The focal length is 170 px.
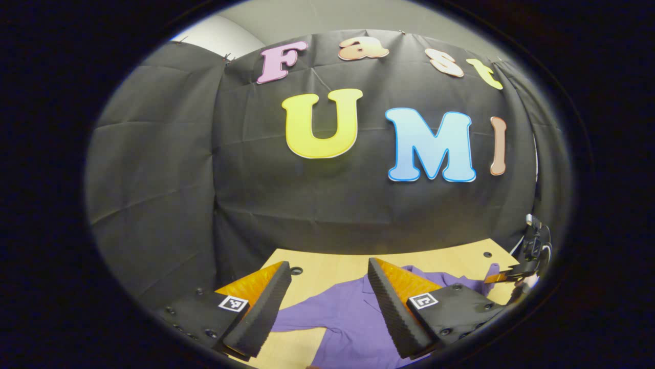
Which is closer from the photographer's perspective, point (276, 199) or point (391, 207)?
point (391, 207)

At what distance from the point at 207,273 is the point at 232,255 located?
249 mm

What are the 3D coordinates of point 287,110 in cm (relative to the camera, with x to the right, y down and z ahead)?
(-19.4, -42.7, 70.2)

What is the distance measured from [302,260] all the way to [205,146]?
921mm

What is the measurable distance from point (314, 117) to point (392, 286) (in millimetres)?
753

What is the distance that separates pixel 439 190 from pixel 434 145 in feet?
0.724

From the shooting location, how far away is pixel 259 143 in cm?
74.5

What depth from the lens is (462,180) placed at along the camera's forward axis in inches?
21.28

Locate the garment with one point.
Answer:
(348, 312)

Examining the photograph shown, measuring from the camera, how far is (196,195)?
719 mm

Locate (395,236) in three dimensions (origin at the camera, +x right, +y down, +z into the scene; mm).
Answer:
(309, 246, 666)

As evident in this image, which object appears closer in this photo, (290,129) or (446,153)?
(446,153)

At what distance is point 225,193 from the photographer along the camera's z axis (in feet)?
2.666

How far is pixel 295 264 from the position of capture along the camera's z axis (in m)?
0.647

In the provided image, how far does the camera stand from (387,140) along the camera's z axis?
2.022 feet

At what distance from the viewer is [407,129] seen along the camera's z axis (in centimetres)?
57.5

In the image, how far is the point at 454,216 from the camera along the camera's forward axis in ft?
1.931

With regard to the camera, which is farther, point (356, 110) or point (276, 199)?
point (276, 199)
